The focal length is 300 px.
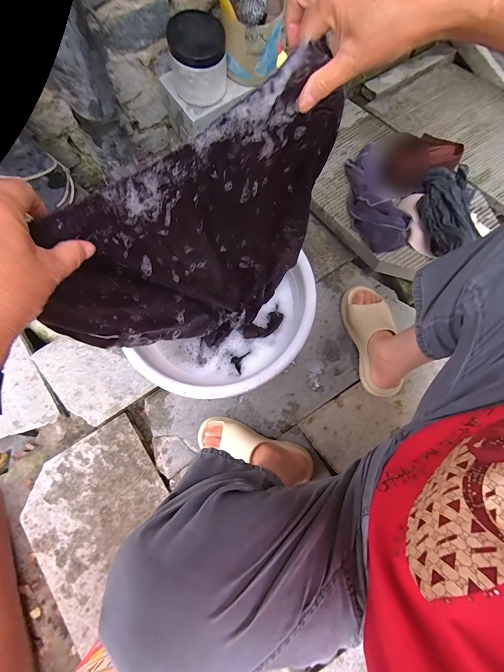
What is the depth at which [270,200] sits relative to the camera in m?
0.433

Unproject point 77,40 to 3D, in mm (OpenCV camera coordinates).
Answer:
(-217, -368, 377)

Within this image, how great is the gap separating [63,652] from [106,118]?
0.994 meters

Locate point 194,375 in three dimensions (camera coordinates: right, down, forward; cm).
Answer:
(-11.7, 8.1, 61.4)

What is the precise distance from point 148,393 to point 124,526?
278 mm

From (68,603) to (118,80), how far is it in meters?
0.982

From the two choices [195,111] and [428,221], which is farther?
[428,221]

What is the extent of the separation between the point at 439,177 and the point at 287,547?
70.7 centimetres

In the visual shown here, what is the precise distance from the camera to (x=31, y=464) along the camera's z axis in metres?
0.679

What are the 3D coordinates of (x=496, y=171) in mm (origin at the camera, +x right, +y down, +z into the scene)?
(562, -380, 698)

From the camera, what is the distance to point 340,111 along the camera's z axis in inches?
12.21

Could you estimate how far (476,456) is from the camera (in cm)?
20.9

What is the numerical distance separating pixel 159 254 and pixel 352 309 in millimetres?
463

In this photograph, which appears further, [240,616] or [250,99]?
[250,99]

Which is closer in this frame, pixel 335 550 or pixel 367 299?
pixel 335 550

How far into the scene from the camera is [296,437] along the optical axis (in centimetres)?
67.4

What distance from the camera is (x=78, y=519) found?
0.638 m

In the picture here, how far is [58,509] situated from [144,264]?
62.1cm

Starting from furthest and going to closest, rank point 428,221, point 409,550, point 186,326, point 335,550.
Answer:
point 428,221 → point 186,326 → point 335,550 → point 409,550

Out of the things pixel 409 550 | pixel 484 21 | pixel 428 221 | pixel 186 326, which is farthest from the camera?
pixel 428 221

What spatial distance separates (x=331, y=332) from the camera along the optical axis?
2.350 feet

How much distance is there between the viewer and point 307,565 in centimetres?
28.8

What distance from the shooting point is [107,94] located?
0.449 m
